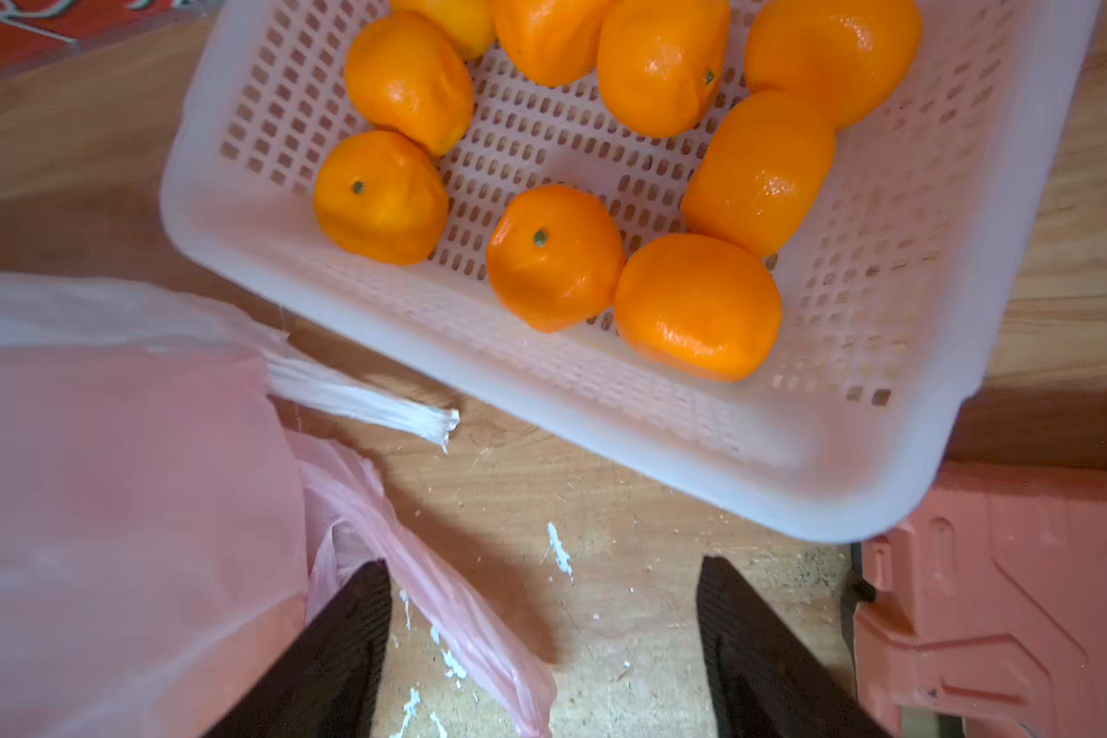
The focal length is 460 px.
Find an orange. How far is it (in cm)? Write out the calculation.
Position in the image: (838, 28)
Opposite edges: (769, 1), (910, 63)
Apparent size = sqrt((910 - 769)^2 + (63 - 1)^2) = 154 px
Actual size ≈ 6.9 cm
Distance = focal length * actual size / apparent size = 460 * 6.9 / 154 = 20.6 cm
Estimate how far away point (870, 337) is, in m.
0.183
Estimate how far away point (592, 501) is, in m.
0.270
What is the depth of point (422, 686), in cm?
27.5
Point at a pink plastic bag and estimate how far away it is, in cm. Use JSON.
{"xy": [55, 654], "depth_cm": 15.9}
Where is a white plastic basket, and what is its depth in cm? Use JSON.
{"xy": [811, 446], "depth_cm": 18.2}
